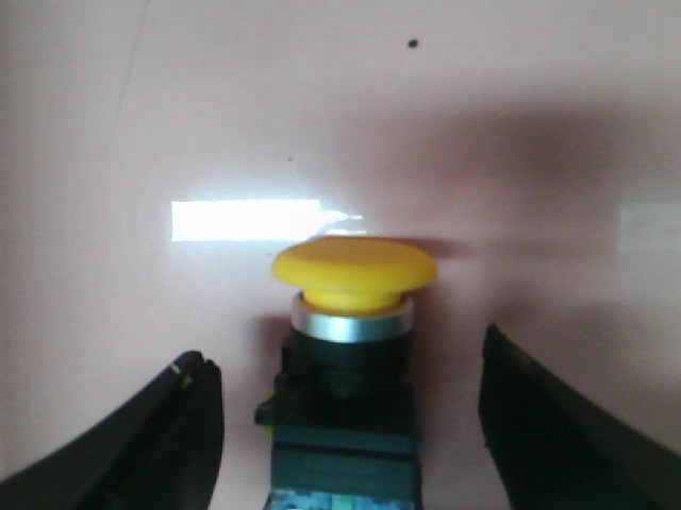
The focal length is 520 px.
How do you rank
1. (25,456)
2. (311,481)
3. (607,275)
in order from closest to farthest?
(311,481) → (607,275) → (25,456)

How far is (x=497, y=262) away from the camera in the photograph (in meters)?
0.14

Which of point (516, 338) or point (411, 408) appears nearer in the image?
point (411, 408)

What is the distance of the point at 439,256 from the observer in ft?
0.48

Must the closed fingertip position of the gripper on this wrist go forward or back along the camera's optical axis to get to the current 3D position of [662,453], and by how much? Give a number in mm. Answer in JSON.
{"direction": "back", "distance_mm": 45}

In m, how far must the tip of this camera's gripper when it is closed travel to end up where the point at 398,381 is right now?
0.01

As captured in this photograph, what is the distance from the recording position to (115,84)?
15.3 cm

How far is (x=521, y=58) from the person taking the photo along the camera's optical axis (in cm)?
14.0

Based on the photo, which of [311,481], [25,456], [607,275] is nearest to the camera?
[311,481]

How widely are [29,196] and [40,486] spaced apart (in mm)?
114

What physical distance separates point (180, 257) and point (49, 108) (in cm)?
5.8

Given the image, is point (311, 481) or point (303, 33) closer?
point (311, 481)

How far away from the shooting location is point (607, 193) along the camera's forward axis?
14.0cm

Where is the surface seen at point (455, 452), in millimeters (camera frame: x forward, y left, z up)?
(149, -34, -59)

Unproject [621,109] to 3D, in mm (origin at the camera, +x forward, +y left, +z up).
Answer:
(138, -74, 35)

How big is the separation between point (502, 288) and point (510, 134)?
0.137 ft

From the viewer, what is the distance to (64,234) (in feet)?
0.52

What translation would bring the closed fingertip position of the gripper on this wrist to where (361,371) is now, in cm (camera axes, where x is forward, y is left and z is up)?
(-0.2, -0.2, 0.4)

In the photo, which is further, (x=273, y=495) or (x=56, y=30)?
(x=56, y=30)

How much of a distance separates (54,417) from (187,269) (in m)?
0.06

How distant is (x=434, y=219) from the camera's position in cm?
14.5

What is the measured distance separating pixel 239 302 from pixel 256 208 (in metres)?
0.03

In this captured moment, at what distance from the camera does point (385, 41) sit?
0.14 metres

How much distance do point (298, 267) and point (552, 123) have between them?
0.261ft

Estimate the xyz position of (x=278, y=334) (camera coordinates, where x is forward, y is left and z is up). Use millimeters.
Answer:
(152, 17, -27)

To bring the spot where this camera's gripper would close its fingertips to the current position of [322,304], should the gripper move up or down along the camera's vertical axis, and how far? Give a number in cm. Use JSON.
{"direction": "up", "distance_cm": 1.8}

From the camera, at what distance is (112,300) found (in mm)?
157
